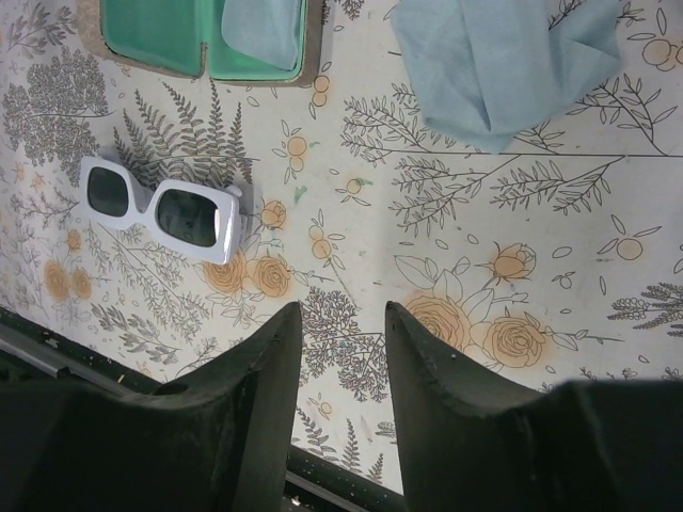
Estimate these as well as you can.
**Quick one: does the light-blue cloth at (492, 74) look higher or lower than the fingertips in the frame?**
higher

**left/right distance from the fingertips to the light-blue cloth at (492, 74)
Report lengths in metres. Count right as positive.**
0.065

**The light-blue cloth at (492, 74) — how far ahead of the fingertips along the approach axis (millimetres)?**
93

